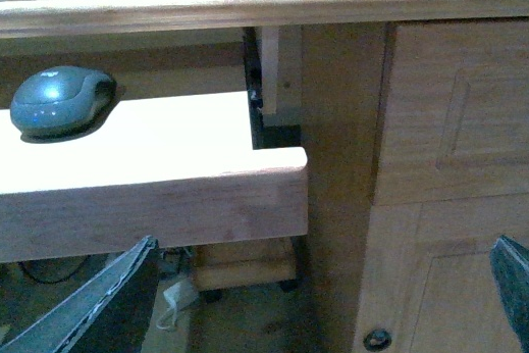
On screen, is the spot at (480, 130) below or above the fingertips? above
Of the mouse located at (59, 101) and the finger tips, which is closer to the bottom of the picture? the finger tips
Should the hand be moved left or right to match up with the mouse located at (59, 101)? left
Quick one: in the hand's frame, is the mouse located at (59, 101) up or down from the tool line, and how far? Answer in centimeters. down: 2.8 cm
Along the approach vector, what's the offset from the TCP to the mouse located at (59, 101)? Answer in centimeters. about 17.0 cm
